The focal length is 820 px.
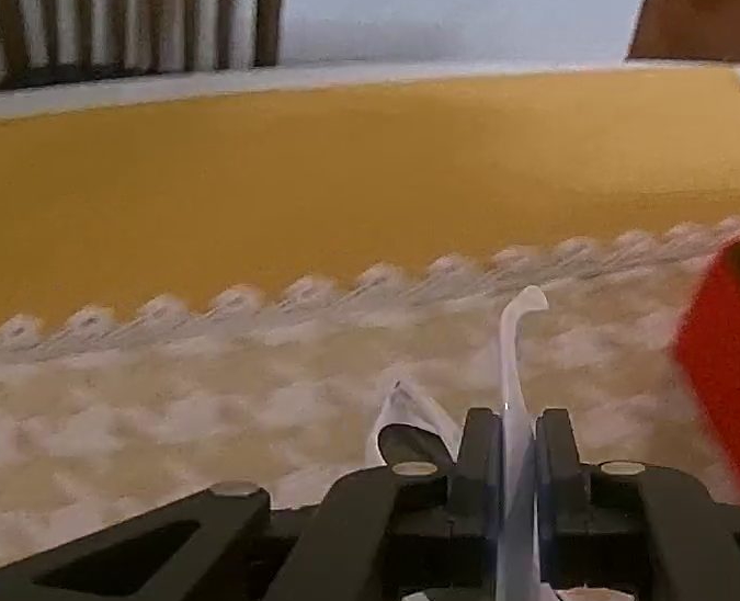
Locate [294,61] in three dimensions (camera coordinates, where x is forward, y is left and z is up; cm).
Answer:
(126.8, 12.7, 37.4)

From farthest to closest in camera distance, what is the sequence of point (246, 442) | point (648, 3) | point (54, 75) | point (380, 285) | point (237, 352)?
point (648, 3) → point (54, 75) → point (380, 285) → point (237, 352) → point (246, 442)

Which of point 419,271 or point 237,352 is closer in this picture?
point 237,352

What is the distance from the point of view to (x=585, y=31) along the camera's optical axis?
4.497 ft

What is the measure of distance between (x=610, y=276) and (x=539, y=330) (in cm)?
5.9

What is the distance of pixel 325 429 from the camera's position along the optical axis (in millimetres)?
341

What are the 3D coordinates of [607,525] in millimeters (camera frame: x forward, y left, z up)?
(104, -31, -31)

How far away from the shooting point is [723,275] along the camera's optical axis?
13.01 inches

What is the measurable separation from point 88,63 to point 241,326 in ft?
2.91

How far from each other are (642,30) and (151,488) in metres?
2.27

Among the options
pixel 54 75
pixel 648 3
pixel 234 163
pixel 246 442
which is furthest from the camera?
pixel 648 3

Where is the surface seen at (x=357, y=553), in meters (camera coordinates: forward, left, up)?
(0.090, 0.002, -0.028)

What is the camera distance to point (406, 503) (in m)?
0.11

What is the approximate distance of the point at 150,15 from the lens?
1.06 m

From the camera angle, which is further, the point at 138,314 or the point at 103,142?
the point at 103,142

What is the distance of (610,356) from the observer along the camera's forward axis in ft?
1.24

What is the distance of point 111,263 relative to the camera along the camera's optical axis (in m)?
0.40

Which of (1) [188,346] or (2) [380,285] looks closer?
(1) [188,346]

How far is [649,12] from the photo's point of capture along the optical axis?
2318 mm

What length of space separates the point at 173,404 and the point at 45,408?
0.191 ft

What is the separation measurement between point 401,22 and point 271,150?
0.89 m

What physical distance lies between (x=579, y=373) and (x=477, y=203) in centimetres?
12.1

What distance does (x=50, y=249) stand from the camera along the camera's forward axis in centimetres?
39.9
